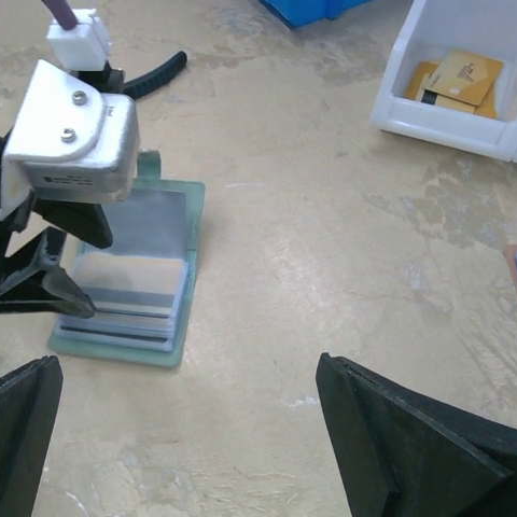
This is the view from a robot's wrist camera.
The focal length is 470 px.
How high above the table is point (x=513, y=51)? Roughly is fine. 2 centimetres
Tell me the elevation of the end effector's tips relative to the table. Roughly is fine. 20 centimetres
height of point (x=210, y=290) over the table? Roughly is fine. 0 centimetres
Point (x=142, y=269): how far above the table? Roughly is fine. 2 centimetres
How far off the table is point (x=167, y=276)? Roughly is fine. 2 centimetres
